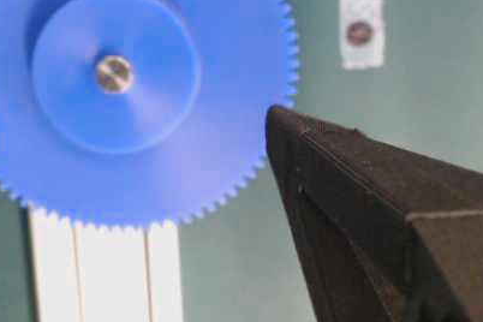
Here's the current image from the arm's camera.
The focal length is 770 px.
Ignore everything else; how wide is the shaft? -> about 1.2 cm
